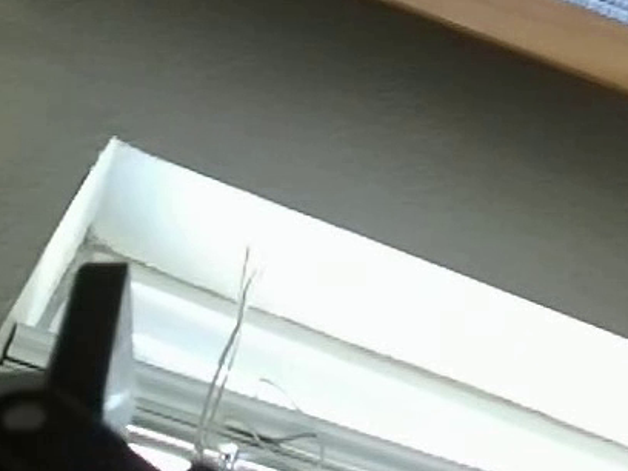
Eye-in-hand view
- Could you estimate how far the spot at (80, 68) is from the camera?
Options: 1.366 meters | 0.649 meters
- 0.649 meters
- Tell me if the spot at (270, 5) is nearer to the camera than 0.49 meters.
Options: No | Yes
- No
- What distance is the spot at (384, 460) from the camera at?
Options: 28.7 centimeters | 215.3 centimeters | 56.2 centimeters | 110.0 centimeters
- 56.2 centimeters
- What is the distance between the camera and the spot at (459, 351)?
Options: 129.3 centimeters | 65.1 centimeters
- 65.1 centimeters
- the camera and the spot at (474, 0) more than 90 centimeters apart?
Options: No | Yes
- No
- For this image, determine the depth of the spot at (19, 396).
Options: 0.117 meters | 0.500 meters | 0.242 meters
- 0.117 meters
